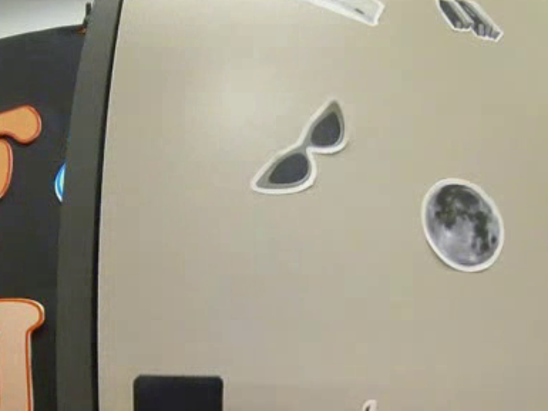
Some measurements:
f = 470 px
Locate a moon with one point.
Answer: (461, 223)
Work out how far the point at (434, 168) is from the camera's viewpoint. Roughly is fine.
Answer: 0.18 m
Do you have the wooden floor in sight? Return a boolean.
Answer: False
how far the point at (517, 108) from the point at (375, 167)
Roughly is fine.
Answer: 0.10 m
